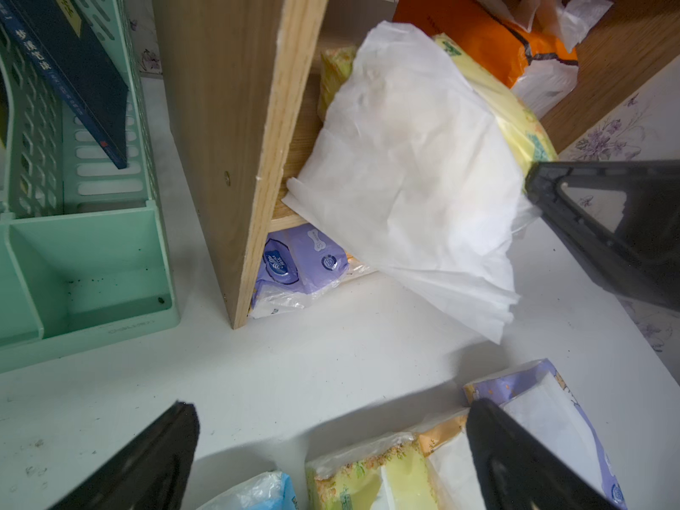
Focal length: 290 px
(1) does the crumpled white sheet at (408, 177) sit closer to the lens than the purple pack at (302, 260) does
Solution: Yes
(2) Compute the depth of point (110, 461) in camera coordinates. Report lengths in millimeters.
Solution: Close to 67 millimeters.
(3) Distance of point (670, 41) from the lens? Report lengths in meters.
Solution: 0.215 meters or so.
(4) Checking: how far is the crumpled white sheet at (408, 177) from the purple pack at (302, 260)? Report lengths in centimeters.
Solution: About 15.3 centimeters apart.
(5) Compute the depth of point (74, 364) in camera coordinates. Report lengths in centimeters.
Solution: Somewhere near 22.8 centimeters.
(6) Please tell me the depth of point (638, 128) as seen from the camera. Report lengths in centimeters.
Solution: Its depth is about 55.7 centimeters.
